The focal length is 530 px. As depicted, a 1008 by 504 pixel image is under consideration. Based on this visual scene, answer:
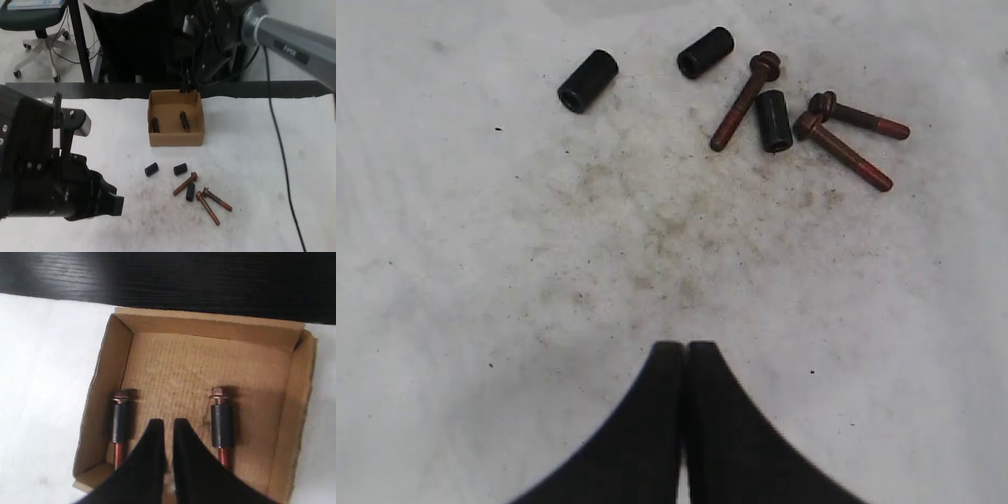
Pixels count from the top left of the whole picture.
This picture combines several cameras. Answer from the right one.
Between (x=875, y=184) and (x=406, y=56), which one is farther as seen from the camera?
(x=875, y=184)

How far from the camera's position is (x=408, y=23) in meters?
0.274

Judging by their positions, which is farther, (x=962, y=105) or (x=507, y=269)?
(x=962, y=105)

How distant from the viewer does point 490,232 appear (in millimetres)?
260

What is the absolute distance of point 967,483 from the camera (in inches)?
12.07

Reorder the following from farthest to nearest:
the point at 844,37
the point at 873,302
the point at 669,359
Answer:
the point at 844,37 → the point at 873,302 → the point at 669,359

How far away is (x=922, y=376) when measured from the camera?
316 millimetres

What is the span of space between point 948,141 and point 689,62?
0.194 metres

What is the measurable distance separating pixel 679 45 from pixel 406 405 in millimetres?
243

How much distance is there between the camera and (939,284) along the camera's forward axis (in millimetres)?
338

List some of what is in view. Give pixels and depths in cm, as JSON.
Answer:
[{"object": "end sleeve", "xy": [590, 80], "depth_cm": 28.3}, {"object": "lone bolt", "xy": [748, 96], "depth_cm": 31.8}]

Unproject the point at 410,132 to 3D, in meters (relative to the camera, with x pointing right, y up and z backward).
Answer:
(-0.128, 0.059, -0.260)

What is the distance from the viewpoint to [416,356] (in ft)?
0.777

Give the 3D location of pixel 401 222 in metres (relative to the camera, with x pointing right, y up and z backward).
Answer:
(-0.125, 0.014, -0.249)

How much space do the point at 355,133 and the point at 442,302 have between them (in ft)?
0.301

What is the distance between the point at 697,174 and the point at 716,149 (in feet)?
0.065

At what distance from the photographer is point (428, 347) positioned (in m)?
0.239

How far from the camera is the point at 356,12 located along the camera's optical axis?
0.267 metres
